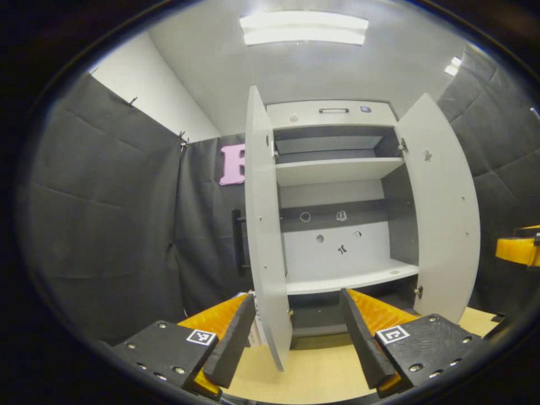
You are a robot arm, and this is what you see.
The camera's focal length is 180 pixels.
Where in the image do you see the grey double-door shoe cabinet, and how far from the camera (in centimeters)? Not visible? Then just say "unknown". (332, 116), 59.1cm
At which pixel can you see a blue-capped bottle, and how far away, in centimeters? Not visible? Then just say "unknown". unknown
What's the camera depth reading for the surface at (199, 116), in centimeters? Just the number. 227.0
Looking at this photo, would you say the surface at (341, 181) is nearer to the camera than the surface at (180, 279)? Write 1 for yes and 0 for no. 1
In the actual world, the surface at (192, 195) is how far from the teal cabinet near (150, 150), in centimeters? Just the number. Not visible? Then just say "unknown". unknown
